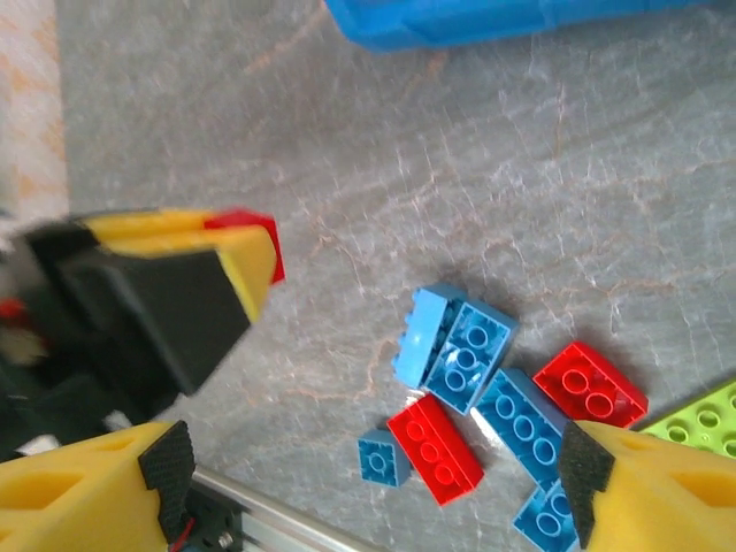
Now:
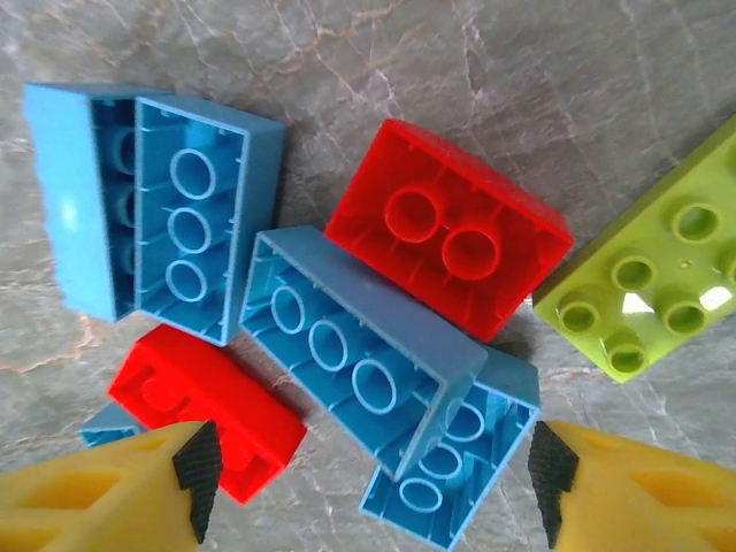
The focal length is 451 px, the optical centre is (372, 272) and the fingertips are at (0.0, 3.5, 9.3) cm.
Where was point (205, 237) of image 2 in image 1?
[472, 364]
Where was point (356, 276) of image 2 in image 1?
[543, 400]
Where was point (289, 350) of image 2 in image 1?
[500, 425]
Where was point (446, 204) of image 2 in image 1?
[591, 380]
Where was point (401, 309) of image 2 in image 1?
[563, 421]
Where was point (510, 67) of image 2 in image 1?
[630, 328]
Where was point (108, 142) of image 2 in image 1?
[443, 315]
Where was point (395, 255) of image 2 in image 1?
[561, 396]
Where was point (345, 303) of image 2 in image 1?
[538, 411]
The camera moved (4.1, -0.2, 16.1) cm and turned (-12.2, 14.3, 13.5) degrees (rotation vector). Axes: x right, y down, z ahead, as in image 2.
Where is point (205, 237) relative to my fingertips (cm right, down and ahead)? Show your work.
Match in image 1: (472, 364)
Lens distortion: small
Corrected for the turn = (472, 364) rotated by (12.2, -14.3, -13.5) degrees = (365, 254)
Shift in x = 365 - 205 = 160 px
Pixels from centre = 365 - 372 = -7 px
Depth = (focal length * move right - pixels from centre * move ahead) / shift = (451 * 4.1 - (-7) * 16.1) / 160 = (1849.1 - (-112.7)) / 160 = 1961.8 / 160 = 12.3 cm
Right of the camera = (x - centre x) * depth / focal length = (205 - 372) * 12.3 / 451 = -4.6 cm
Down from the camera = (y - centre y) * depth / focal length = (237 - 272) * 12.3 / 451 = -1.0 cm
From the fingertips = (right, down, depth) - fingertips = (-4.6, -1.0, 12.3) - (0.0, 3.5, 9.3) = (-4.6, -4.5, 3.0) cm
Would the fingertips close on that exact spot? no
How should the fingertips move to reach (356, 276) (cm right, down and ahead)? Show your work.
Match in image 1: (543, 400)
Lens distortion: small
Corrected for the turn = (543, 400) rotated by (12.2, -14.3, -13.5) degrees = (433, 270)
Shift in x = 433 - 356 = 77 px
Pixels from centre = 433 - 372 = 61 px
Depth = (focal length * move right - pixels from centre * move ahead) / shift = (451 * 4.1 - 61 * 16.1) / 77 = (1849.1 - 982.1) / 77 = 867 / 77 = 11.3 cm
Right of the camera = (x - centre x) * depth / focal length = (356 - 372) * 11.3 / 451 = -0.4 cm
Down from the camera = (y - centre y) * depth / focal length = (276 - 272) * 11.3 / 451 = 0.1 cm
From the fingertips = (right, down, depth) - fingertips = (-0.4, 0.1, 11.3) - (0.0, 3.5, 9.3) = (-0.4, -3.4, 2.0) cm
Would the fingertips close on that exact spot? no
